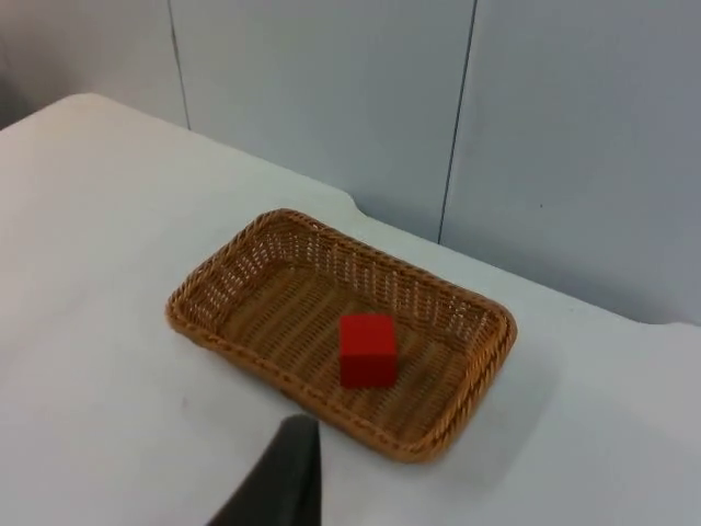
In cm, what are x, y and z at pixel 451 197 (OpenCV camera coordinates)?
(12.0, -9.9, 78.2)

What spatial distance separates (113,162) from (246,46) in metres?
0.24

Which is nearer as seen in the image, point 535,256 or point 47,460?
point 47,460

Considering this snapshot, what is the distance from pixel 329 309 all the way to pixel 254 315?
0.08 m

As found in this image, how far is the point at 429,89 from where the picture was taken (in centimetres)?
71.1

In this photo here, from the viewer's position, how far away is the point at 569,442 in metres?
0.59

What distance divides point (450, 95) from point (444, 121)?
31 mm

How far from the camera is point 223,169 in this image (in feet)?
2.90

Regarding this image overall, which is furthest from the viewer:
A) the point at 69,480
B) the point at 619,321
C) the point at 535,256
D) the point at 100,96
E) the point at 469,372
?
the point at 100,96

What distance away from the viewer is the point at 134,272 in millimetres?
735

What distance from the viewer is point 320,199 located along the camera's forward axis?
0.84m

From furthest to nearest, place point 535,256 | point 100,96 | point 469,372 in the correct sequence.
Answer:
point 100,96 > point 535,256 > point 469,372

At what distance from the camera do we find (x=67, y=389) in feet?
2.03

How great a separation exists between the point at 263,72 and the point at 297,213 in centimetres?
22.0

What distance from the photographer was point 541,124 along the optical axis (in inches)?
26.17

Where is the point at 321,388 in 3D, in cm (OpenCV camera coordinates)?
(-2.6, 9.8, 61.2)

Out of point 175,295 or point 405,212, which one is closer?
point 175,295

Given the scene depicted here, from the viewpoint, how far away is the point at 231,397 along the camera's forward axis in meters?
0.62

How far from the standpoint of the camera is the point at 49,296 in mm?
706

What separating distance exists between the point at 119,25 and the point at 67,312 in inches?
17.30

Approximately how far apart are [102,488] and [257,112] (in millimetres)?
513

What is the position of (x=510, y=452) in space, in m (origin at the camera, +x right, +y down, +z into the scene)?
(0.140, 0.147, 0.580)
